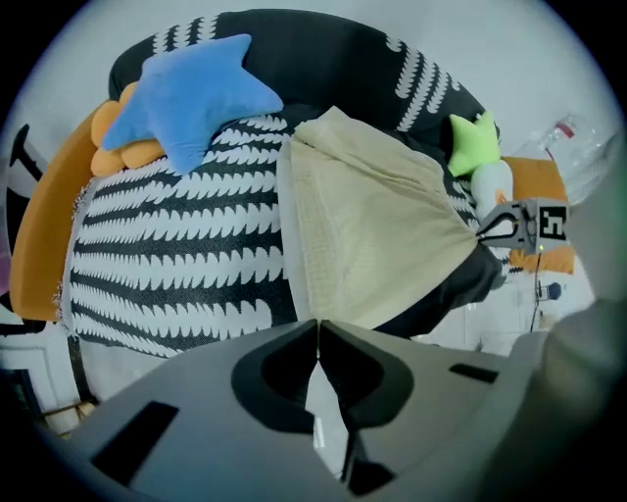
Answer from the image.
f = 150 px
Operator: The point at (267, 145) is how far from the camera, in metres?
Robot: It's 0.237 metres away.
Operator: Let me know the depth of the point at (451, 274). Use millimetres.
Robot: Roughly 237 millimetres from the viewpoint.
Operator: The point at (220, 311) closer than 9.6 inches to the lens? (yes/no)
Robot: Yes
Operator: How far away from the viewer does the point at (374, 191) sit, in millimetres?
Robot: Approximately 244 millimetres.
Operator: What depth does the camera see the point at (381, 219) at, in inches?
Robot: I'd estimate 9.0 inches.
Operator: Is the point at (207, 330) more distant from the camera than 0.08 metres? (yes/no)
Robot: Yes
